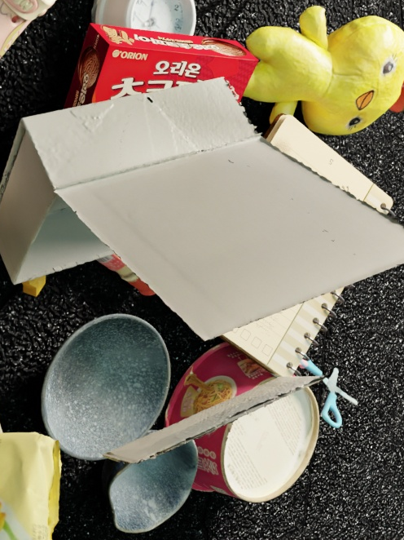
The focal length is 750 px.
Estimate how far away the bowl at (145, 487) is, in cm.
74.4
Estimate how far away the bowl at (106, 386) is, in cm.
69.4
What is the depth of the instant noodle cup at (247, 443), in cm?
80.6
